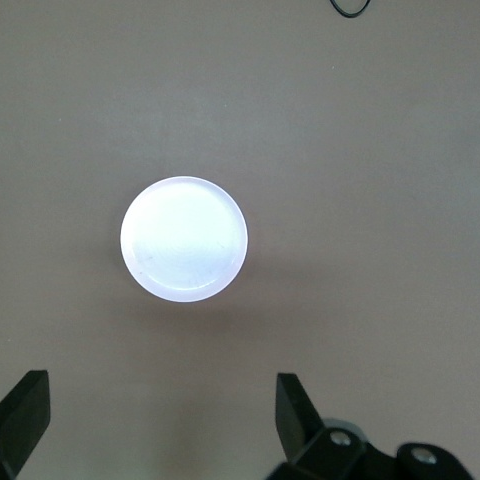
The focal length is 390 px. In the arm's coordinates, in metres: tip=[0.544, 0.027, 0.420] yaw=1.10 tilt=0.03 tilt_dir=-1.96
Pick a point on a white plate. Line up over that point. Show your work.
White plate: pixel (183, 235)
Where the gripper would land: (189, 249)
Gap right in the image ≈ -0.008 m
Gap up in the image ≈ 0.021 m
Image right, in the arm's axes = (cos(yaw), sin(yaw)) = (cos(1.10), sin(1.10)) = (0.454, 0.891)
Image up, in the arm's axes = (-sin(yaw), cos(yaw)) = (-0.891, 0.454)
Move = gap right × image right + gap up × image up = -0.008 × (0.454, 0.891) + 0.021 × (-0.891, 0.454) = (-0.022, 0.002) m
New position = tip + move = (0.544, 0.027) + (-0.022, 0.002) = (0.522, 0.029) m
Distance to move = √((-0.022)² + 0.002²) = 0.022 m
Lined up already (within 0.02 m)? 0.022 ≥ 0.02, so no
